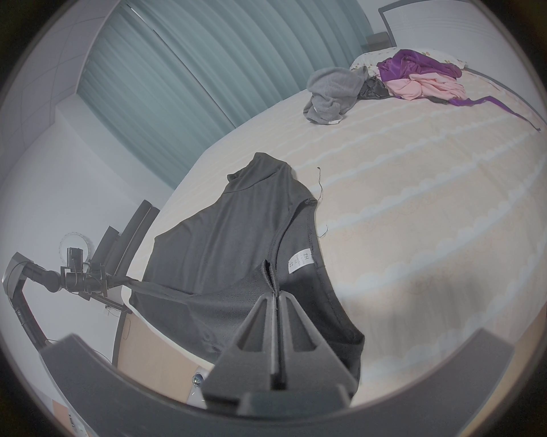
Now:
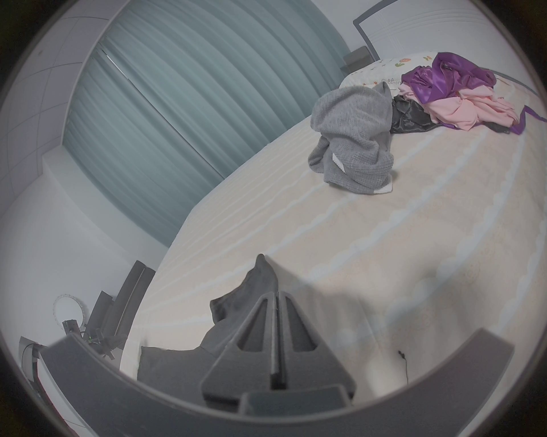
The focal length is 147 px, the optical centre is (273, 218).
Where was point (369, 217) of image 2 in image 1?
[322, 132]
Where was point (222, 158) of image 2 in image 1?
[236, 108]
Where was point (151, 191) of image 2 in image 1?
[165, 134]
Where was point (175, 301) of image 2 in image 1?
[196, 196]
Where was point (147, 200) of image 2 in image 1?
[159, 143]
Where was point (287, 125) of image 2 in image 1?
[300, 86]
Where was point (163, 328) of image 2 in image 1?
[184, 214]
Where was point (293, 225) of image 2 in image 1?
[285, 139]
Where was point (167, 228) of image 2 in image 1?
[175, 171]
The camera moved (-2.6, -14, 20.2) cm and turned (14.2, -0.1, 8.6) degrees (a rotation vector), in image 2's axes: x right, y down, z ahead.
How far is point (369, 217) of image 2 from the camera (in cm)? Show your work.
Same point in image 1: (322, 132)
Lens distortion: too large to triangulate
Estimated depth ≈ 16.5 cm
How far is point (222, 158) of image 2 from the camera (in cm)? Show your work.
Same point in image 1: (236, 108)
Lens distortion: too large to triangulate
Estimated depth ≈ 133.8 cm
